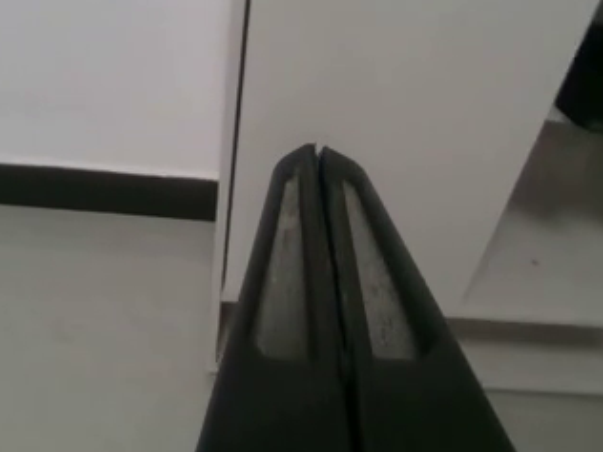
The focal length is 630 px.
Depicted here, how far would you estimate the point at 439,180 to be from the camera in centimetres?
44.7

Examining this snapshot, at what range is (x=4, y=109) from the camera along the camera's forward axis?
25.20 inches

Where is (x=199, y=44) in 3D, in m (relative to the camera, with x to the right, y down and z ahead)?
(-0.102, -0.180, 0.605)

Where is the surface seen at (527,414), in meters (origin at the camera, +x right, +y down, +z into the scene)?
(0.224, 0.187, 0.644)

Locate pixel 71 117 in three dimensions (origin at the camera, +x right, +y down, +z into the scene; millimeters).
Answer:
(-248, -117, 650)

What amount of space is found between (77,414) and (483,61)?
44.9 cm

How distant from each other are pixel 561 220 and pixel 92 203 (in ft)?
1.70

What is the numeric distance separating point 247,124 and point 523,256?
35.2cm

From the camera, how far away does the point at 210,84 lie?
0.64 meters

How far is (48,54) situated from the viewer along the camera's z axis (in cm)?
60.2

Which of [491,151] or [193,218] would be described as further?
[193,218]

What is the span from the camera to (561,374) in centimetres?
66.2

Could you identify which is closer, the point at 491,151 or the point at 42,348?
the point at 491,151

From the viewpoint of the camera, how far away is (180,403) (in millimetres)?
583

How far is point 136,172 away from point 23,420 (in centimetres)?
28.6

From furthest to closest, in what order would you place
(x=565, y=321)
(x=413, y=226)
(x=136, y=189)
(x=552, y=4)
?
(x=136, y=189)
(x=565, y=321)
(x=413, y=226)
(x=552, y=4)

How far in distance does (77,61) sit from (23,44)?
5.3 cm

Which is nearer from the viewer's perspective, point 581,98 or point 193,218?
point 581,98

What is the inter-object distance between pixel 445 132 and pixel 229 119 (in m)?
0.14

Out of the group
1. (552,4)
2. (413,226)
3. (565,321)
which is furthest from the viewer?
(565,321)

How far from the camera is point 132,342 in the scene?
619mm

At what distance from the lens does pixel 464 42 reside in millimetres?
373

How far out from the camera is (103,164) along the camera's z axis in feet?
2.27
